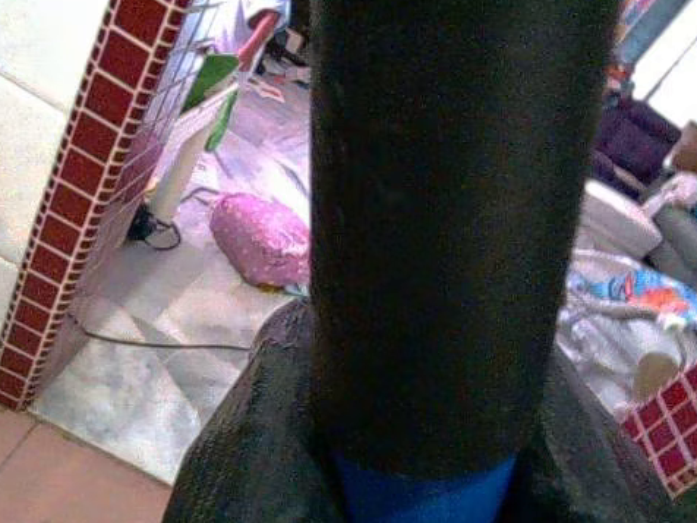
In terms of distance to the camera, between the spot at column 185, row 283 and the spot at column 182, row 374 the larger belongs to the spot at column 185, row 283.
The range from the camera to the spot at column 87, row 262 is 75.4 centimeters.
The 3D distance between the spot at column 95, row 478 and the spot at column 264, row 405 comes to 95.0 centimeters.
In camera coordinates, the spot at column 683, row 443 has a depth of 86.6 centimeters.
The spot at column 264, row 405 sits 6.3 centimeters from the camera.
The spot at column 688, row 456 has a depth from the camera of 84.0 centimeters.
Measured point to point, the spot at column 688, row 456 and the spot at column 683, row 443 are 2.9 centimeters apart.
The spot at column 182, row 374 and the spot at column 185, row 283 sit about 26.5 centimeters from each other.
